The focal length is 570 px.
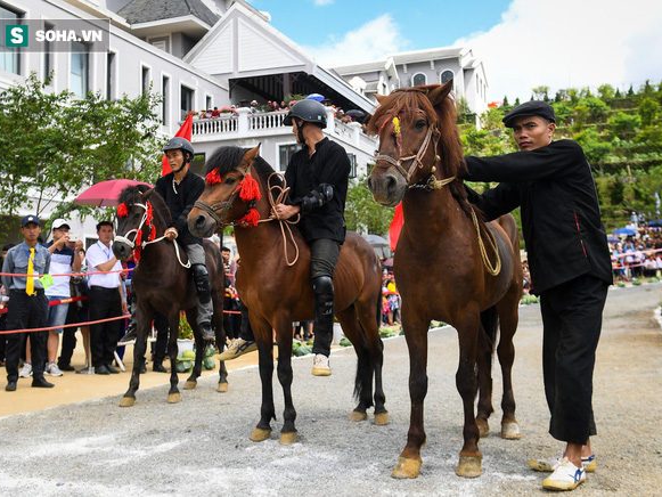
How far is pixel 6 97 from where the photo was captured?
14631 mm

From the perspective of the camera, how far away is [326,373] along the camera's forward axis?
4.85 m

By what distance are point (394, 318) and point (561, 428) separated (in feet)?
48.2

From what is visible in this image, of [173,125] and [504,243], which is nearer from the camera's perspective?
[504,243]

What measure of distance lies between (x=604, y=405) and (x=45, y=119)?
14092mm

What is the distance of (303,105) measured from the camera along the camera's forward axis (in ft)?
17.6

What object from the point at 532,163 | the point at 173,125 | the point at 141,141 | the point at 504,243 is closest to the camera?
the point at 532,163

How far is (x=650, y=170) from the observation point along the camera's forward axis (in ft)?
159

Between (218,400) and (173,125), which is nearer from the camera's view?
(218,400)

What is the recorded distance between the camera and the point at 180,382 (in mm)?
8349

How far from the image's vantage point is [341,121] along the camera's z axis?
3118 cm

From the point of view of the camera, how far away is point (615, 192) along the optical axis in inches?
2029

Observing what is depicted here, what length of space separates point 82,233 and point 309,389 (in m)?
17.3

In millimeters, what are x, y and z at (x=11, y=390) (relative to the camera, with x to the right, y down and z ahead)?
(-4252, 1892, 7691)

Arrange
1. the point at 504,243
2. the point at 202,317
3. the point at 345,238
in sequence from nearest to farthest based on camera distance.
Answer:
the point at 504,243, the point at 345,238, the point at 202,317

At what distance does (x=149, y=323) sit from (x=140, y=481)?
378cm

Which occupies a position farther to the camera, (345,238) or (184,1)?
(184,1)

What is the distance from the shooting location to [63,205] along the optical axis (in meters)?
15.2

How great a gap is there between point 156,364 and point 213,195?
19.0ft

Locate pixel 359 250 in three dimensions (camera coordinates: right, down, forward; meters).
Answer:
(0.31, 0.02, 6.10)

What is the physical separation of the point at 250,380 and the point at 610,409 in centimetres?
476

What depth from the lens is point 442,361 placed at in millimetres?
9814

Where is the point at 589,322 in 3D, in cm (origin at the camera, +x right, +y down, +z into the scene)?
(171, 49, 370)
